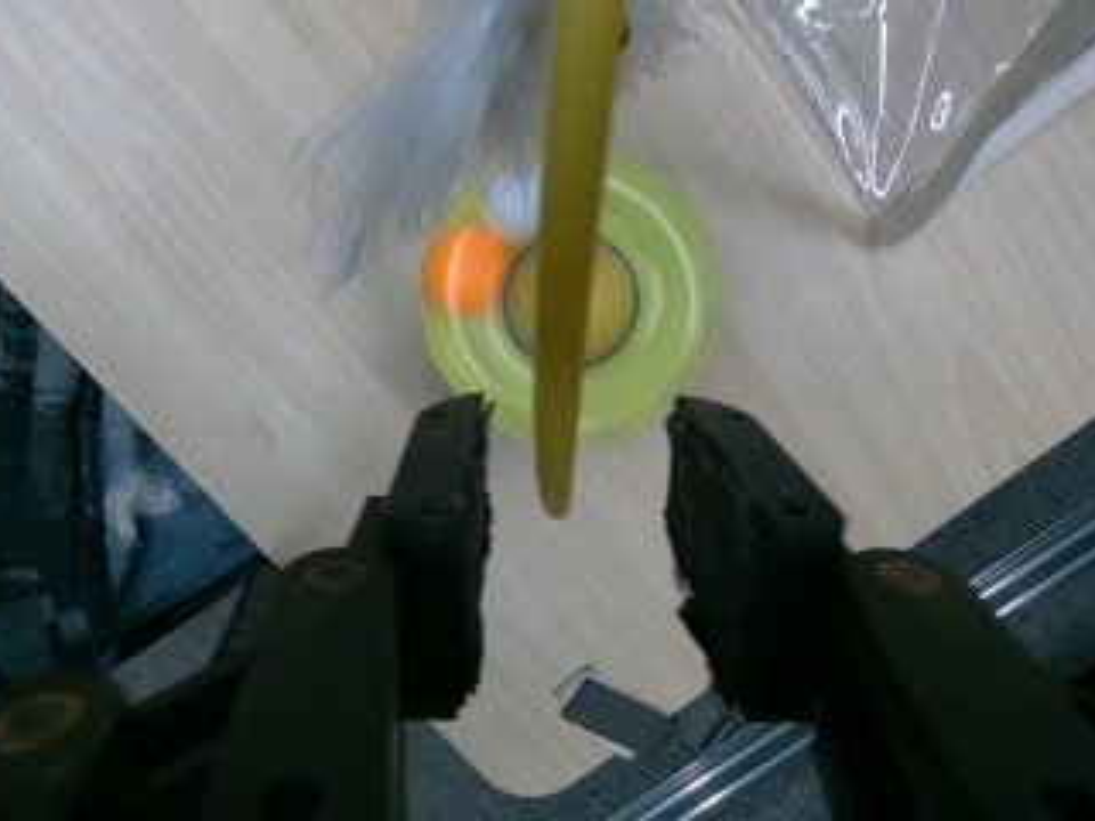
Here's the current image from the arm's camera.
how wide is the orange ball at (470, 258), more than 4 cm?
No.
